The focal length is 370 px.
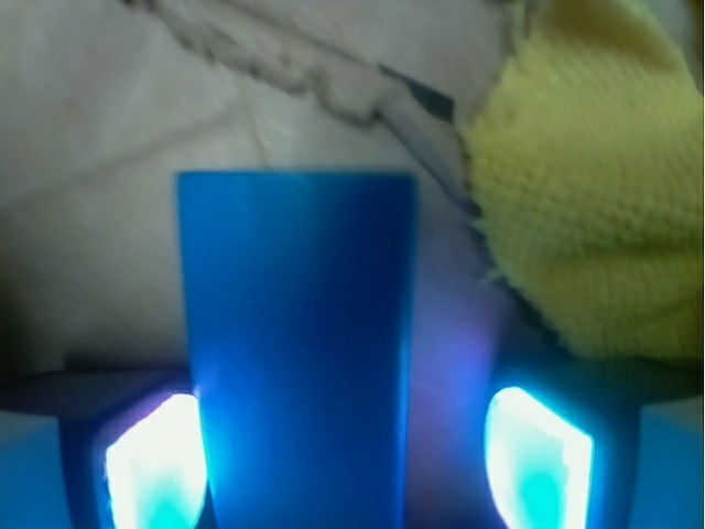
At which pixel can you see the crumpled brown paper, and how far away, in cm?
[99, 165], 5.8 cm

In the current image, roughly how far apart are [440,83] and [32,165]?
0.070 meters

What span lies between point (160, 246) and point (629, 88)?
8.0cm

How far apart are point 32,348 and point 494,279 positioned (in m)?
0.087

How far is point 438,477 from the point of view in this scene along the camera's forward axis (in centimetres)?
7.0

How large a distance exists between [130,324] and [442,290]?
0.183 feet

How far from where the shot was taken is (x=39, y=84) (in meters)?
0.056

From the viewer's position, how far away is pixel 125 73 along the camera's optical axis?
5.5cm

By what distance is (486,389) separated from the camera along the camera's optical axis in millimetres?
67

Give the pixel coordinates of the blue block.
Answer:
(297, 342)

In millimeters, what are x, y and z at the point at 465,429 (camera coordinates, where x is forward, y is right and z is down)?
(68, 25, 31)

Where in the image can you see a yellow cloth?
(584,198)

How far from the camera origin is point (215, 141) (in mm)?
58

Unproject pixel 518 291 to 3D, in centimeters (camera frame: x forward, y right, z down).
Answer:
(6.2, 3.2, 0.4)

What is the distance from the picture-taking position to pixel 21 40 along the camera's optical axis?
5.4 centimetres

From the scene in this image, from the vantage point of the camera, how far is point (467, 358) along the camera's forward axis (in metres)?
0.066

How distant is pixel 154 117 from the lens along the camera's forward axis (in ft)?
0.186
